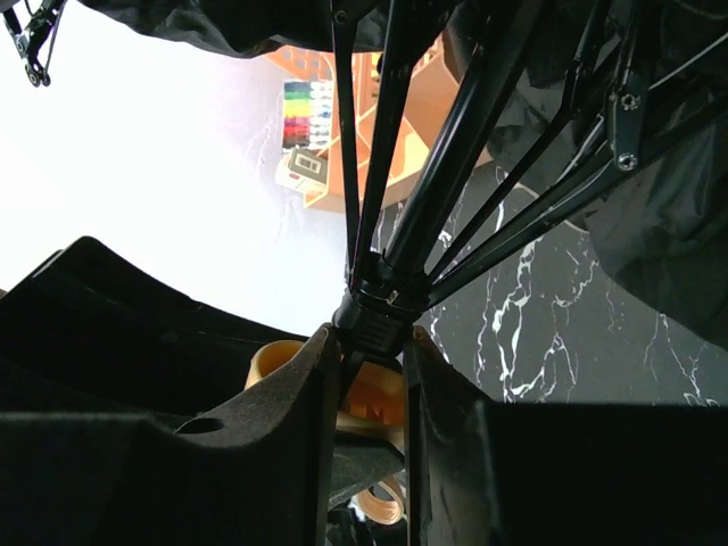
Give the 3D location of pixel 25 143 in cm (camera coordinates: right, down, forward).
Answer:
(-41.4, -15.8, 63.0)

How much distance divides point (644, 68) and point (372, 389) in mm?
105

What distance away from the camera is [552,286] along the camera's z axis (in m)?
0.38

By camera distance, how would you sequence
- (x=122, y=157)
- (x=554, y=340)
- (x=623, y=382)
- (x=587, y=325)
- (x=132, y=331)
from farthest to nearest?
1. (x=122, y=157)
2. (x=554, y=340)
3. (x=587, y=325)
4. (x=623, y=382)
5. (x=132, y=331)

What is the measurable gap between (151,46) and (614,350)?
69.2 centimetres

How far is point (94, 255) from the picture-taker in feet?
0.56

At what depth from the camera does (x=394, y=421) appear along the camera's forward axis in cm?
14.5

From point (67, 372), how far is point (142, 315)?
28 millimetres

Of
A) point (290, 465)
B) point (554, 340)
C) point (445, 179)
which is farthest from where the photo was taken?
point (554, 340)

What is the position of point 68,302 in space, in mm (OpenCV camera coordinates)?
(-91, 9, 157)

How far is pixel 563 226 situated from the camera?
37.9 centimetres

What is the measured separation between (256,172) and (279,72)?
162 mm

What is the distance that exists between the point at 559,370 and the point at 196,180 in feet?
1.83

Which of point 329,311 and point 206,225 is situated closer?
point 206,225

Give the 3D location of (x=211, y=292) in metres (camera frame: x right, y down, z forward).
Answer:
(-0.218, 0.029, 0.723)

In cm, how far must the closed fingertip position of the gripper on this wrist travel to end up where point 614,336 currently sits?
24.7

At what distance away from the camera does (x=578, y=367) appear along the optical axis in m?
0.35

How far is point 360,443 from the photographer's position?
0.14m

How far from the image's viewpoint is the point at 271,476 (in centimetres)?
6.7

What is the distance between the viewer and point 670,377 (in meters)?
0.29

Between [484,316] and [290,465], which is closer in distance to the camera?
[290,465]

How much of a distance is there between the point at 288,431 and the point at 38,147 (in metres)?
0.71

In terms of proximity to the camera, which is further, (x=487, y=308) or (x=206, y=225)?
(x=206, y=225)

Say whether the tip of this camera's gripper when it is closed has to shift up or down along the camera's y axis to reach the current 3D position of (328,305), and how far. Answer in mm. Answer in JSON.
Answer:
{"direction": "down", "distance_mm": 33}

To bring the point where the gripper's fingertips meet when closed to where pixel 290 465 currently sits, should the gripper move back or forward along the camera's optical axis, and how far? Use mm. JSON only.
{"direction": "back", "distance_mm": 70}

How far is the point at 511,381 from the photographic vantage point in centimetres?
41.3

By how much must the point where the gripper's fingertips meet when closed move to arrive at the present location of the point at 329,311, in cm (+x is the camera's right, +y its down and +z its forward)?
(-5.7, 4.2, 65.2)
